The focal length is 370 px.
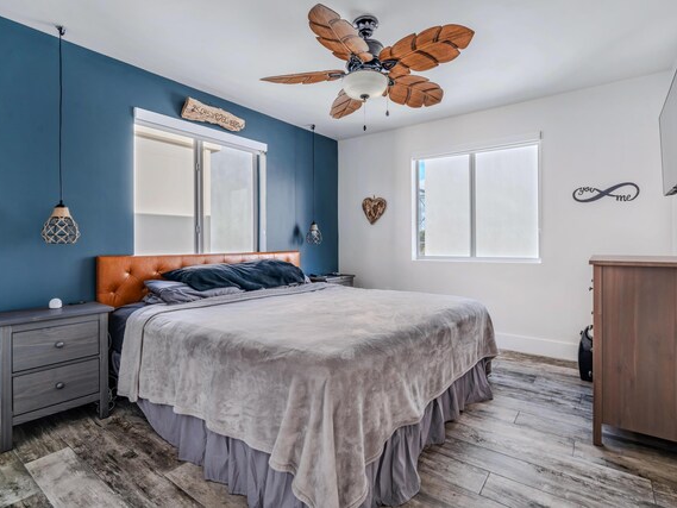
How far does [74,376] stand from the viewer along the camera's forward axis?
90.8 inches

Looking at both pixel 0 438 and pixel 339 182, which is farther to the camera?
pixel 339 182

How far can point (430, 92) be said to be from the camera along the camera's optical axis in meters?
2.63

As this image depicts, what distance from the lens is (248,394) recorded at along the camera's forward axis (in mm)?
1608

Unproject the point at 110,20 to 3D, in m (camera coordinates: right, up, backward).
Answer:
(-1.53, 1.57, -2.45)

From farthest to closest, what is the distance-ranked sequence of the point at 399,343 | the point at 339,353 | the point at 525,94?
the point at 525,94, the point at 399,343, the point at 339,353

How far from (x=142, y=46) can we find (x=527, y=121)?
370 centimetres

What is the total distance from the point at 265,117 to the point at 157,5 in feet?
6.63

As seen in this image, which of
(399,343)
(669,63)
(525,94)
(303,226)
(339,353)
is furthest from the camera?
(303,226)

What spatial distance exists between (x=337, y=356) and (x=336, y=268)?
399 centimetres

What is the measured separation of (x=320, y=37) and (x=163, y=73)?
1.88m

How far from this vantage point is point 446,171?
15.1ft

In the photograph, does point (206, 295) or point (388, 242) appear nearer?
point (206, 295)

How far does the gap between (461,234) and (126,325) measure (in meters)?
3.67

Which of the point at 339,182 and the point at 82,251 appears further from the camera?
the point at 339,182

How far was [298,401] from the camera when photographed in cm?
142

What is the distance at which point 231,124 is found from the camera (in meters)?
3.81

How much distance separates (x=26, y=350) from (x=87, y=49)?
7.31ft

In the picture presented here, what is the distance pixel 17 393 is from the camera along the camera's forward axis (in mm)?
2074

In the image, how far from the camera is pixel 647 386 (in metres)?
2.00

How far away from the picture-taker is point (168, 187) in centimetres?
343

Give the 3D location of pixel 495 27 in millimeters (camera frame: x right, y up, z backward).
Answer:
(1091, 1572, -2566)

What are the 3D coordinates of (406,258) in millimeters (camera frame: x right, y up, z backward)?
(892, -64, -4847)
